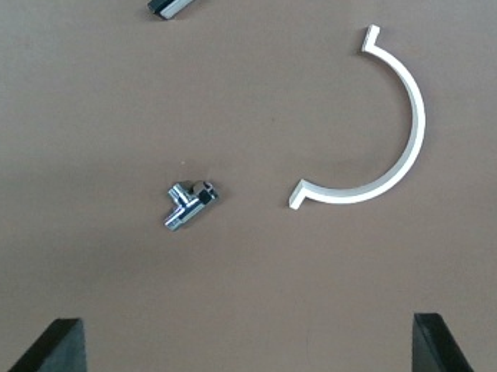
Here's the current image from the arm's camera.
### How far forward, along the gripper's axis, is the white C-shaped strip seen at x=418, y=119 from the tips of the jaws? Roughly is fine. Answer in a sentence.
Ignoring sideways offset, the white C-shaped strip seen at x=418, y=119 is ahead of the fingertips along the gripper's pointing direction by 38 centimeters.

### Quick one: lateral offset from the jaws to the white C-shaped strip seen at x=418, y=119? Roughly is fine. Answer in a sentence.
For the fingers to line up with the white C-shaped strip seen at x=418, y=119, the hand should shift 14 centimeters to the right.

